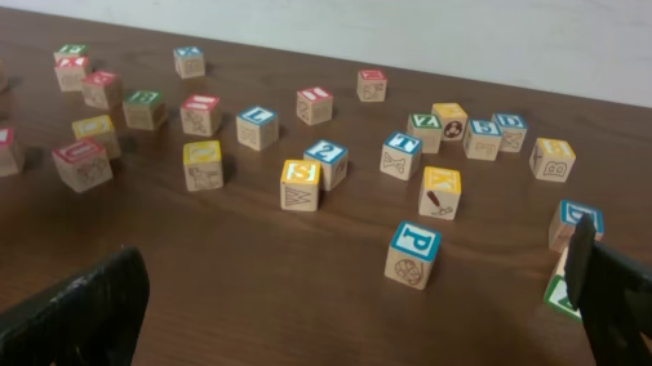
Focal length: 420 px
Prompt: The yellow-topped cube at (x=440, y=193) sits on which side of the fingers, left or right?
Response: Should be right.

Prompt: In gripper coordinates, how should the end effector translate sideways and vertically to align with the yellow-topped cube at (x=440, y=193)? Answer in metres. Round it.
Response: Go 0.07 metres right and 0.12 metres down.

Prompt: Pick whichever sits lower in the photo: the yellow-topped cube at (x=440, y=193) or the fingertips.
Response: The fingertips are lower in the photo.

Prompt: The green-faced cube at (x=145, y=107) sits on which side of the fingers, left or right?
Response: Should be left.

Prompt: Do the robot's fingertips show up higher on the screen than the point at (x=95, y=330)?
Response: Yes.

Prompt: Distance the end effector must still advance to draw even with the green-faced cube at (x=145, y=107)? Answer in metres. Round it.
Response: 0.31 metres or so.

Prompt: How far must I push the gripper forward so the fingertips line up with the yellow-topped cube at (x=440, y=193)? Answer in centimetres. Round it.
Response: 22 centimetres more.

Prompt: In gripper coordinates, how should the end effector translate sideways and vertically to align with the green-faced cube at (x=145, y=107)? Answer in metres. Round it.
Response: Shift 0.21 metres left and 0.08 metres down.

